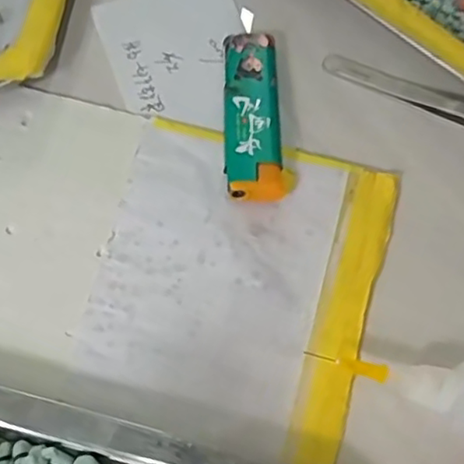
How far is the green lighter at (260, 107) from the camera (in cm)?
25.9
